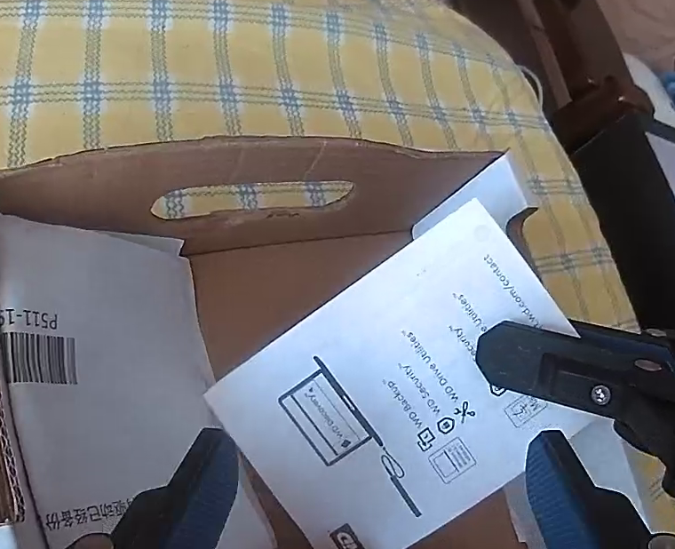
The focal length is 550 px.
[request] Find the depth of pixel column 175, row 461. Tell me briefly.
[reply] The camera is separated from pixel column 175, row 461 by 145 mm.
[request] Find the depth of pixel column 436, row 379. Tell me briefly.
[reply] The camera is separated from pixel column 436, row 379 by 157 mm.
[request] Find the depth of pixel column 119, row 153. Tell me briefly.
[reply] The camera is separated from pixel column 119, row 153 by 126 mm.
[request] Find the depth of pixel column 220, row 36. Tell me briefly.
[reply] The camera is separated from pixel column 220, row 36 by 234 mm.
